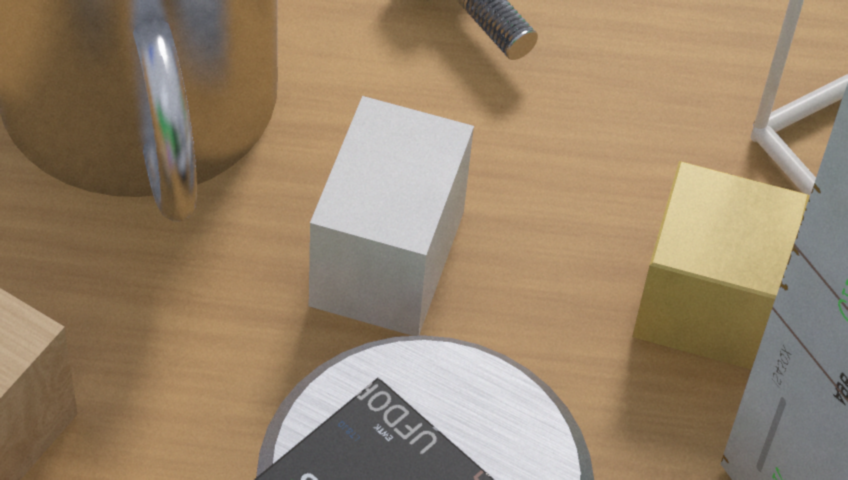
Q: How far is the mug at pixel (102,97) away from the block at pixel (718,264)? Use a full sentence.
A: Measured in 3D, the distance from the mug at pixel (102,97) to the block at pixel (718,264) is 0.173 metres.
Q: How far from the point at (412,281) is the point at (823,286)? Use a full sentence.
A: The straight-line distance between the point at (823,286) and the point at (412,281) is 0.129 metres.
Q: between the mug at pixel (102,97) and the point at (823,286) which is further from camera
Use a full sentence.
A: Of the mug at pixel (102,97) and the point at (823,286), the one with the larger depth is the mug at pixel (102,97).
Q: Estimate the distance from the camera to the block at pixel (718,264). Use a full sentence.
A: The depth of the block at pixel (718,264) is 0.580 metres.
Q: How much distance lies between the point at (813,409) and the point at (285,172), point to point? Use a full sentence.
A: The point at (813,409) and the point at (285,172) are 0.185 metres apart.
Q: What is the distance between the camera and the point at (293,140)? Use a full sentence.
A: In this image, the depth of the point at (293,140) is roughly 0.643 metres.
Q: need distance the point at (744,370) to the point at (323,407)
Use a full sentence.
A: The segment joining the point at (744,370) and the point at (323,407) has a length of 0.127 metres.
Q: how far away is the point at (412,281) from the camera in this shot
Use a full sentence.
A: Looking through the camera, the point at (412,281) is about 0.584 metres away.
